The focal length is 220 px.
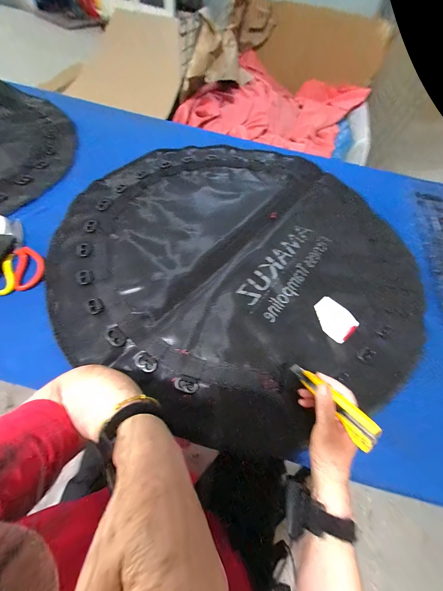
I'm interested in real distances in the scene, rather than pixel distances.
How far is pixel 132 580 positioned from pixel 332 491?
311 millimetres

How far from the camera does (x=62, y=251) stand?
1.661ft

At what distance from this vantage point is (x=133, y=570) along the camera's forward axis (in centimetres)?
10.9

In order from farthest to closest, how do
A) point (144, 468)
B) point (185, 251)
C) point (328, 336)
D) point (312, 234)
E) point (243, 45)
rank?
point (243, 45) > point (312, 234) > point (185, 251) > point (328, 336) > point (144, 468)

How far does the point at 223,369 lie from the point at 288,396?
0.127 m

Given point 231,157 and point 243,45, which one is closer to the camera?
point 231,157

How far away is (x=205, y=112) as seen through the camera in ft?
4.377

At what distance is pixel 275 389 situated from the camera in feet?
1.321

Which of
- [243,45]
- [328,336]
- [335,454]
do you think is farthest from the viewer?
[243,45]

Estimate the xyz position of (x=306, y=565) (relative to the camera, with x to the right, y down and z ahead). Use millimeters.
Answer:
(108, 340, 277)

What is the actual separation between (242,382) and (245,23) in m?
2.525

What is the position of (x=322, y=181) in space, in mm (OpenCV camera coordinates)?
(339, -383, 735)

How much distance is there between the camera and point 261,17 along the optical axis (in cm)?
164.8

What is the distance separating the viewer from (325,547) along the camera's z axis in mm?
277

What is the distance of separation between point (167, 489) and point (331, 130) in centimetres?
185.0

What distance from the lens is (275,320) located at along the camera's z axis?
478 mm

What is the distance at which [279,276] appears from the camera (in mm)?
531

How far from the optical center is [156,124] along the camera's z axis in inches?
37.31

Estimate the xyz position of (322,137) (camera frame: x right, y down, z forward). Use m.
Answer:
(0.650, -1.016, 1.408)

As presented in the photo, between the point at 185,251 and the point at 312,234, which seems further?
the point at 312,234

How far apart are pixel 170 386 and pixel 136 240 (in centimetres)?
36.0

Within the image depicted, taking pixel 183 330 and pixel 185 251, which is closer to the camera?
pixel 183 330

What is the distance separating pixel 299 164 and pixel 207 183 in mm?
353
